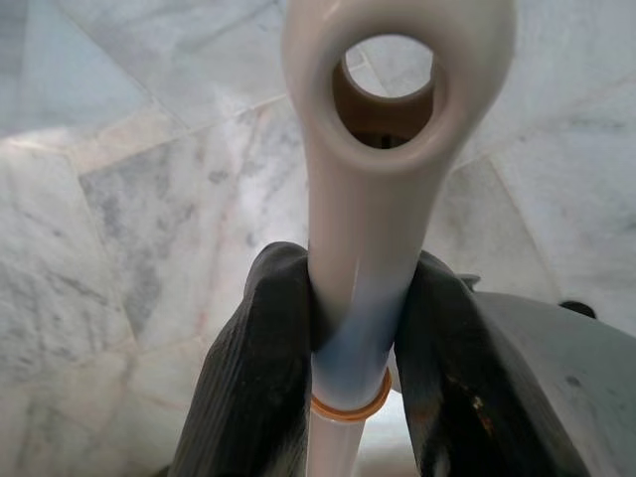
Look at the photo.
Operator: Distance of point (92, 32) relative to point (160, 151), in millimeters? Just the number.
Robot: 241
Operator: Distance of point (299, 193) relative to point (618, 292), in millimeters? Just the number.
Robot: 513
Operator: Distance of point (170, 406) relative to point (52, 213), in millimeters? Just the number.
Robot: 396
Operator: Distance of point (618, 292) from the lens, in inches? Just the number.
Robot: 24.2
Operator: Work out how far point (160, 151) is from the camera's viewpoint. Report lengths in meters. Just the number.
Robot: 0.687
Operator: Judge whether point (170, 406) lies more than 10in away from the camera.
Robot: Yes
